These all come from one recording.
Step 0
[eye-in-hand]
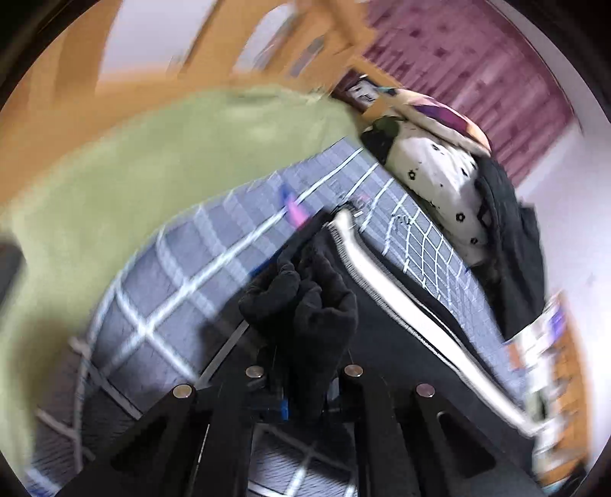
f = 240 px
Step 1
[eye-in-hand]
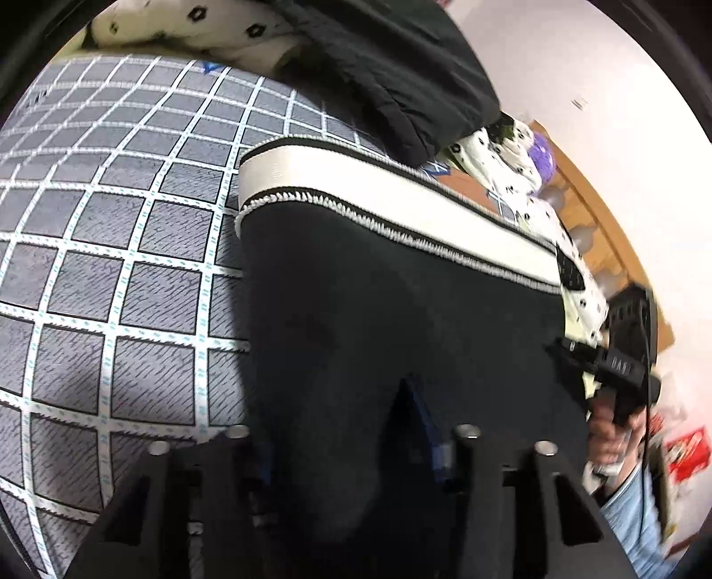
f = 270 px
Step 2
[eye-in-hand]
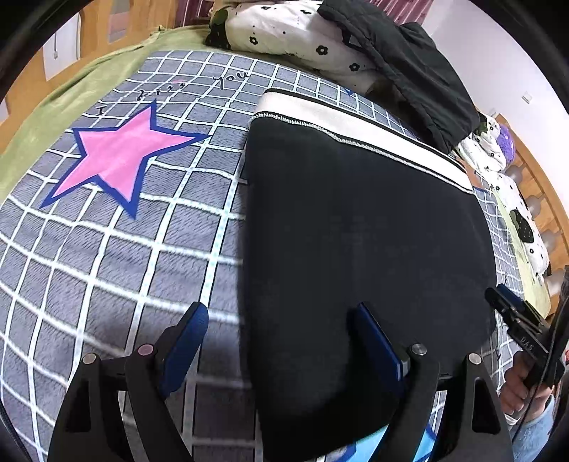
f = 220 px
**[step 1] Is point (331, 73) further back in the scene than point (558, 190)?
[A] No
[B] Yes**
[A]

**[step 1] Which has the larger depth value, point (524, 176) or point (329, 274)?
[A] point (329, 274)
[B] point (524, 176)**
[B]

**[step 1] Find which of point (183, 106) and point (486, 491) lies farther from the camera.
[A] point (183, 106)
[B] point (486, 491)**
[A]

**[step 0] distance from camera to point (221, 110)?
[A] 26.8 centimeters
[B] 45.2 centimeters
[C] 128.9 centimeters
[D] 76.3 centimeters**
[A]

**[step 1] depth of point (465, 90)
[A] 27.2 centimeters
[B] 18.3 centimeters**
[A]

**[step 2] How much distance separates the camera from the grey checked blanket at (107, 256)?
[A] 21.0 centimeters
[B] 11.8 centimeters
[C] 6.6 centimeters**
[B]

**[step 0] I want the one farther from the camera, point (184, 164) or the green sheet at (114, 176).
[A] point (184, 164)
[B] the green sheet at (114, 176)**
[A]

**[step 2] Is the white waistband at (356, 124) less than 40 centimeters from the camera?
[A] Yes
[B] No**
[A]

